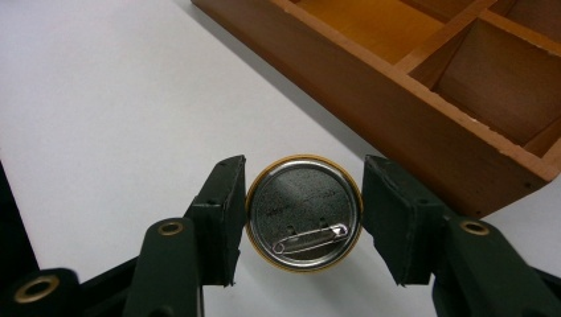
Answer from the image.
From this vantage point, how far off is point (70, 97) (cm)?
~19.8 cm
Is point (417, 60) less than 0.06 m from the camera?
No
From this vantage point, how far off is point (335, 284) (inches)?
~5.1 in
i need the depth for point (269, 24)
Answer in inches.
~6.7 in
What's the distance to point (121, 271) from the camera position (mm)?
~63 mm
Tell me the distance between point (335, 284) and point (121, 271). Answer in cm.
~9.5 cm
